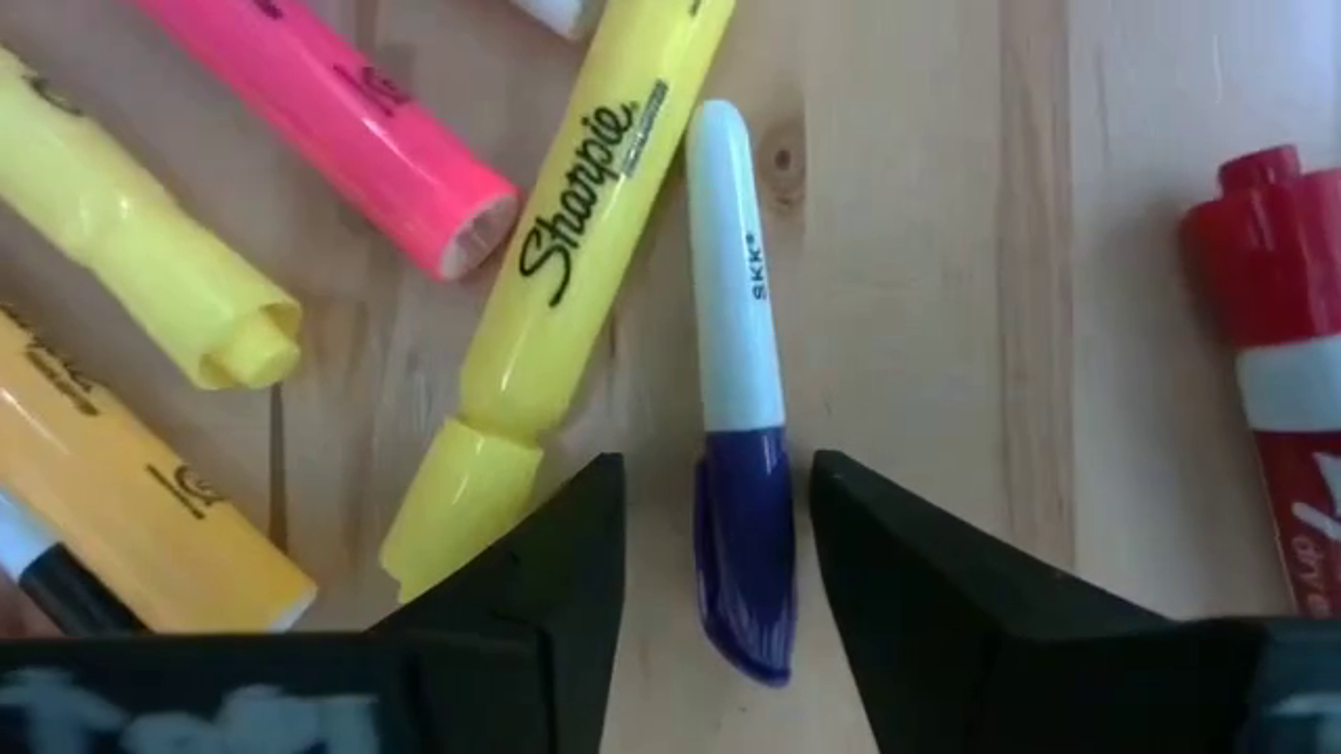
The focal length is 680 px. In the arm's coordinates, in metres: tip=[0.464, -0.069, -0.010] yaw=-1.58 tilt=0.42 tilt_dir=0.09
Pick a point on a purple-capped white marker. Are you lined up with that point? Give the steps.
Purple-capped white marker: at (738, 503)
Going straight down, the gripper lands at: (730, 489)
Error right in the image ≈ 0.000 m
Error up in the image ≈ 0.000 m
Image right, in the arm's axes = (cos(yaw), sin(yaw)) = (cos(-1.58), sin(-1.58)) = (-0.009, -1.000)
Image up, in the arm's axes = (-sin(yaw), cos(yaw)) = (1.000, -0.009)
Move = error right × image right + error up × image up = 0.000 × (-0.009, -1.000) + 0.000 × (1.000, -0.009) = (0.000, 0.000) m
New position = tip + move = (0.464, -0.069) + (0.000, 0.000) = (0.464, -0.069) m
Length of the move = √(0.000² + 0.000²) = 0.000 m
Lined up (within 0.02 m)? 0.000 < 0.02, so yes
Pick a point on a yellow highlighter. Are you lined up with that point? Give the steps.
Yellow highlighter: at (556, 260)
Going straight down, the gripper lands at: (730, 489)
Error right in the image ≈ -0.024 m
Error up in the image ≈ 0.033 m
Image right, in the arm's axes = (cos(yaw), sin(yaw)) = (cos(-1.58), sin(-1.58)) = (-0.009, -1.000)
Image up, in the arm's axes = (-sin(yaw), cos(yaw)) = (1.000, -0.009)
Move = error right × image right + error up × image up = -0.024 × (-0.009, -1.000) + 0.033 × (1.000, -0.009) = (0.033, 0.024) m
New position = tip + move = (0.464, -0.069) + (0.033, 0.024) = (0.497, -0.045) m
Length of the move = √(0.033² + 0.024²) = 0.041 m
Lined up (within 0.02 m)? 0.041 ≥ 0.02, so no
